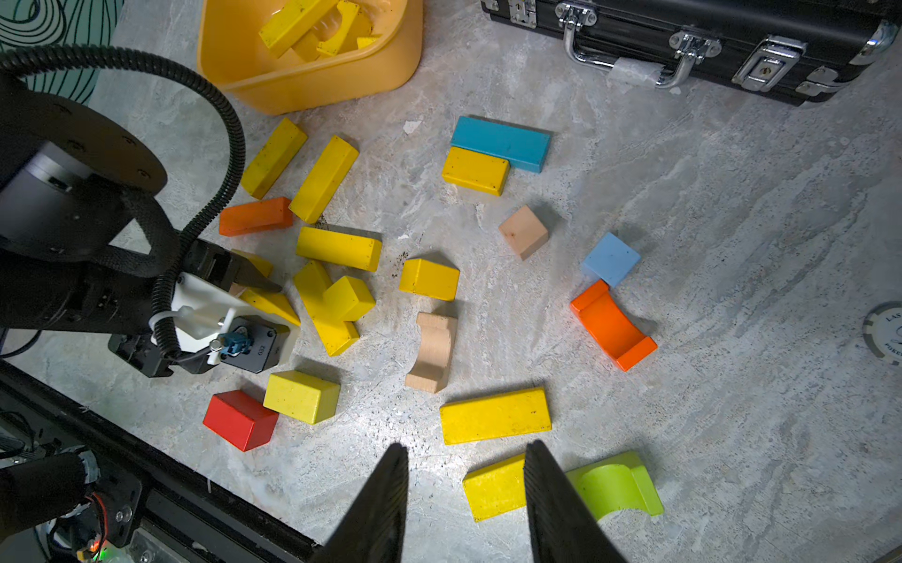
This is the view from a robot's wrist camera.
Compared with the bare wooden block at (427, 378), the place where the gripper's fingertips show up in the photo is lower.
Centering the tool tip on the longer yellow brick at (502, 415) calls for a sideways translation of 0.037 meters right.
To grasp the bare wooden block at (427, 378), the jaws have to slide left.
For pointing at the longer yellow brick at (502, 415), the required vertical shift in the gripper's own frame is down.
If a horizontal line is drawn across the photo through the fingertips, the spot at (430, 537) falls below it.
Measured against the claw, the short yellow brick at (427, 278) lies left.
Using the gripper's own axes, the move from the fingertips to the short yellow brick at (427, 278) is 0.028 meters left, 0.040 meters down and 0.193 meters forward.
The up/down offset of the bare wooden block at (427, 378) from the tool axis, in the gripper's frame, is 0.103 meters down.
